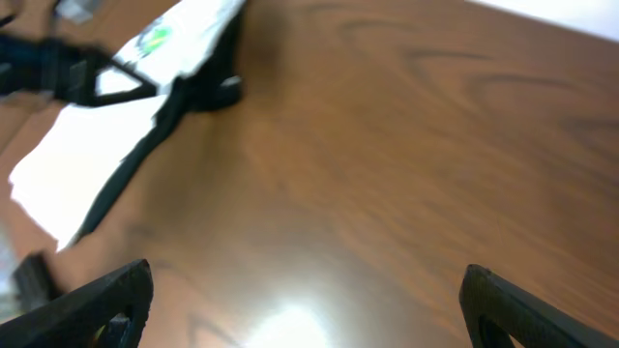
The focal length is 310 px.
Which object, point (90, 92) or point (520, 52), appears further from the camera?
point (520, 52)

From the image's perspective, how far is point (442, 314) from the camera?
32.1cm

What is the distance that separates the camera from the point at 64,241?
577 mm

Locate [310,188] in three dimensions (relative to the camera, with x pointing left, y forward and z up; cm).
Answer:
(-0.6, 41.9, -2.2)

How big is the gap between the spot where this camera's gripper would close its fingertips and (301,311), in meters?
0.31

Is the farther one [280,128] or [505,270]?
[280,128]

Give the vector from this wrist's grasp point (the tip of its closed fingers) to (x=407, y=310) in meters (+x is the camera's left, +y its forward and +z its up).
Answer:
(-0.108, 0.239, -0.113)

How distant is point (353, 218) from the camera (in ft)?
1.26

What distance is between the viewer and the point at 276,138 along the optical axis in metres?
0.46

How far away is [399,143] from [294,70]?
207 millimetres

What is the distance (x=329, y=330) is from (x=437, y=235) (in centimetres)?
16.3

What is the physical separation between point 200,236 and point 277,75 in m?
0.27

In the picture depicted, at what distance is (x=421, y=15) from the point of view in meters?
0.43

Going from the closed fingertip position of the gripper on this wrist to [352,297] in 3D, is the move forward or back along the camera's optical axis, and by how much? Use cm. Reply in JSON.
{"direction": "forward", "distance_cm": 26.5}

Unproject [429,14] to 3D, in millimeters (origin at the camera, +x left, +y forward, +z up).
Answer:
(-168, 425, 217)

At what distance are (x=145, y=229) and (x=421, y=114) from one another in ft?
1.49

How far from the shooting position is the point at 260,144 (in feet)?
1.55

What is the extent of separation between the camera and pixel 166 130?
0.54 meters

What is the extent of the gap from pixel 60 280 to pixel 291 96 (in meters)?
0.52

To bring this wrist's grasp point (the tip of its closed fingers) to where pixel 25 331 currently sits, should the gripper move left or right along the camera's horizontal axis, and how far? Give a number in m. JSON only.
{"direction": "left", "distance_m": 0.051}

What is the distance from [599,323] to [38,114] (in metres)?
1.04

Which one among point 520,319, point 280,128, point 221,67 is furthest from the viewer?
point 221,67

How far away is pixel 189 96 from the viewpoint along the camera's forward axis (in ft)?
1.75

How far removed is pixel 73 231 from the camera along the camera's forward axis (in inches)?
22.26

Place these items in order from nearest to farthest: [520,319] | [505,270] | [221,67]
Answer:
[520,319]
[505,270]
[221,67]

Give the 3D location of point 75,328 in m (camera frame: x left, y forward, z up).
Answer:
(0.049, 0.066, -0.033)

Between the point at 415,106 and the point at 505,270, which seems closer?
the point at 505,270
